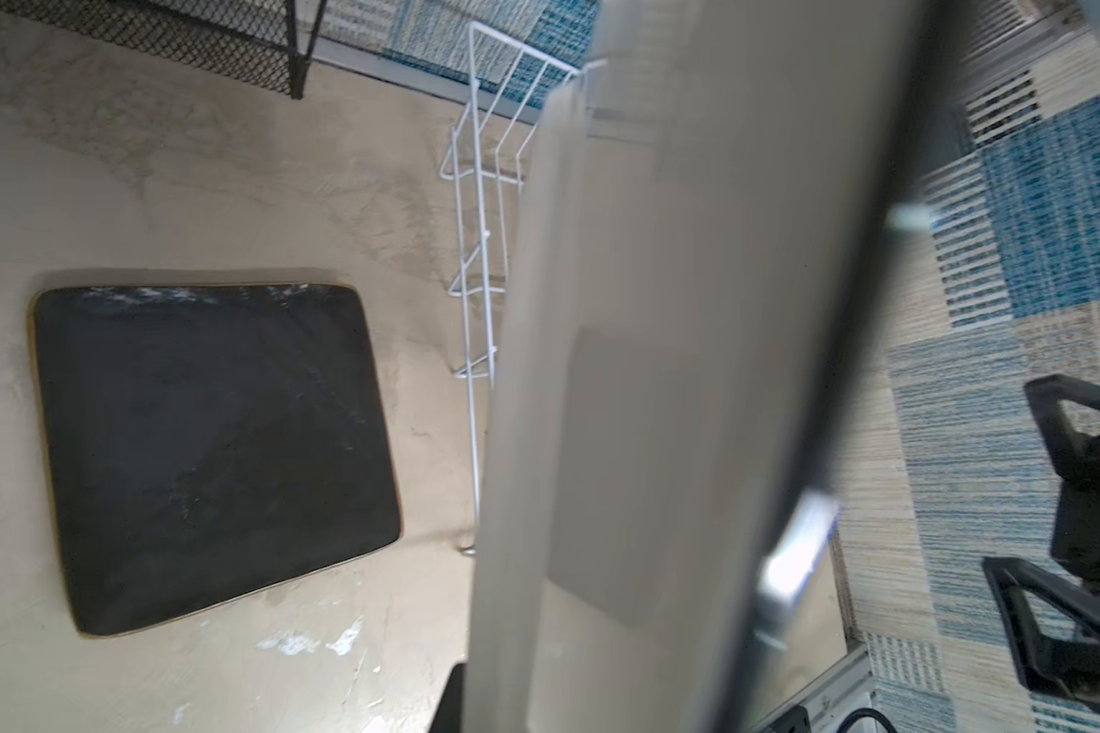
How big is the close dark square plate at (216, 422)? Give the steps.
Actual span ≈ 20.2 cm
Edges: (197, 288), (238, 595)
Span in the image = sqrt((238 - 197)^2 + (595 - 288)^2) = 310 px
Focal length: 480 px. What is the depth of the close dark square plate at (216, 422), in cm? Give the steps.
Distance = focal length * actual span / span in the image = 480 * 20.2 / 310 = 31.3 cm
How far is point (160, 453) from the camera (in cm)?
31.7
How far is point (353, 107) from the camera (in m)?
0.434
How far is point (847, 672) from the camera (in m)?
0.743
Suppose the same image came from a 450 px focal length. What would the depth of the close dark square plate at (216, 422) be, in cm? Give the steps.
Distance = focal length * actual span / span in the image = 450 * 20.2 / 310 = 29.3 cm
